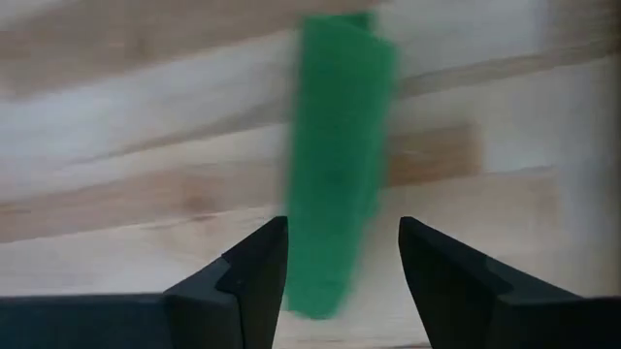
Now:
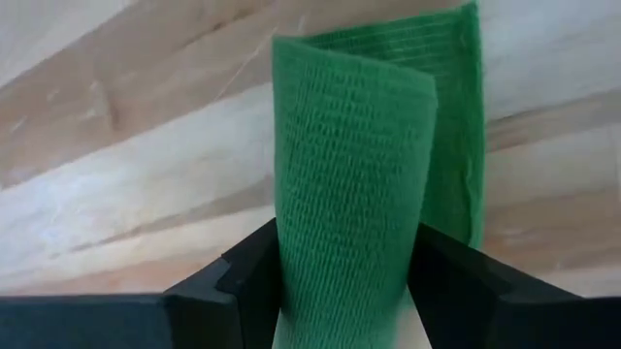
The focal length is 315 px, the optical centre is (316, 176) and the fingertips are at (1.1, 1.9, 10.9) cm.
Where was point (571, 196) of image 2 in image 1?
[447, 129]
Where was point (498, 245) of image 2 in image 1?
[404, 161]
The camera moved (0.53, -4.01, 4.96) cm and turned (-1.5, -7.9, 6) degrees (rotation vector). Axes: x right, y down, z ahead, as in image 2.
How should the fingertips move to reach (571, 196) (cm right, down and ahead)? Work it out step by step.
Same point in image 1: (447, 129)
Lens distortion: small
Corrected for the turn = (447, 129) rotated by (1.5, 7.9, -6) degrees = (495, 100)
Shift in y = 100 - 196 = -96 px
Pixels from centre = 100 - 176 = -76 px
Depth = (focal length * move down - pixels from centre * move ahead) / shift = (315 * (-4.01) - (-76) * 4.96) / (-96) = (-1263.15 - (-376.96)) / (-96) = -886.19 / (-96) = 9.2 cm
Right of the camera = (x - centre x) * depth / focal length = (571 - 316) * 9.2 / 315 = 7.4 cm
Down from the camera = (y - centre y) * depth / focal length = (196 - 176) * 9.2 / 315 = 0.6 cm
Offset = (right, down, depth) - fingertips = (7.4, 0.6, 9.2) - (1.1, 1.9, 10.9) = (6.3, -1.3, -1.7) cm
If I closed now, would that point be between the fingertips? no
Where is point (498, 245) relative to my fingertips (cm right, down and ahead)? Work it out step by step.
Same point in image 1: (404, 161)
Lens distortion: small
Corrected for the turn = (404, 161) rotated by (1.5, 7.9, -6) degrees = (451, 140)
Shift in y = 140 - 245 = -105 px
Pixels from centre = 140 - 176 = -36 px
Depth = (focal length * move down - pixels from centre * move ahead) / shift = (315 * (-4.01) - (-36) * 4.96) / (-105) = (-1263.15 - (-178.56)) / (-105) = -1084.59 / (-105) = 10.3 cm
Right of the camera = (x - centre x) * depth / focal length = (498 - 316) * 10.3 / 315 = 6.0 cm
Down from the camera = (y - centre y) * depth / focal length = (245 - 176) * 10.3 / 315 = 2.3 cm
Offset = (right, down, depth) - fingertips = (6.0, 2.3, 10.3) - (1.1, 1.9, 10.9) = (4.9, 0.4, -0.6) cm
If I closed now, would that point be between the fingertips? maybe
